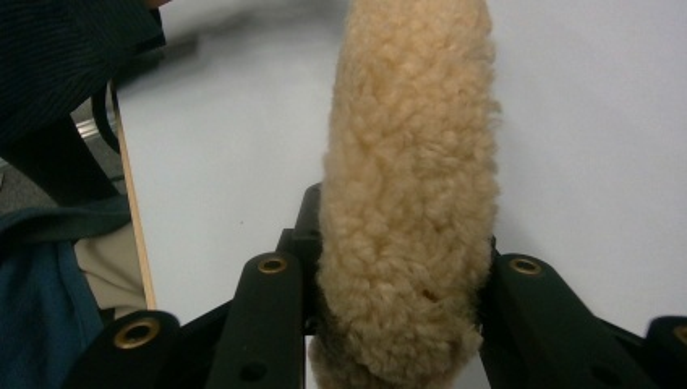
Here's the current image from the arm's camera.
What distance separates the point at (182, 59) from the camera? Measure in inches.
Relative to the camera, the point at (182, 59) sits at a depth of 11.7 inches.
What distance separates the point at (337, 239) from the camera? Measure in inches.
Relative to the camera, the point at (337, 239) sits at a depth of 3.0 inches.
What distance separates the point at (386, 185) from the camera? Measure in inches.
Relative to the camera, the point at (386, 185) sits at a depth of 2.8 inches.
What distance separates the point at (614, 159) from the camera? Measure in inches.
Relative to the camera, the point at (614, 159) sits at a depth of 8.1 inches.
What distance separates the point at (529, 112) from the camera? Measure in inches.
Relative to the camera, the point at (529, 112) sits at a depth of 9.1 inches.
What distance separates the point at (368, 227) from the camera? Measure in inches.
Relative to the camera, the point at (368, 227) sits at a depth of 2.8 inches.
